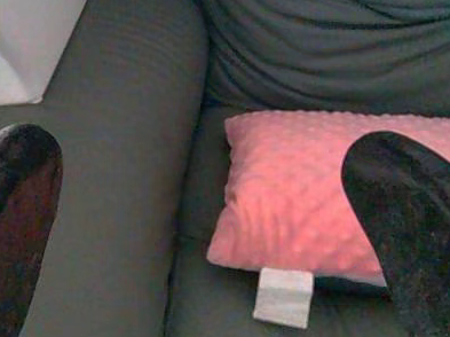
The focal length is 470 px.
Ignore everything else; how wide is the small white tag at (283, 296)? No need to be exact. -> About 5 centimeters.
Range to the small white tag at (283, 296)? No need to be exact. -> About 39 centimeters.
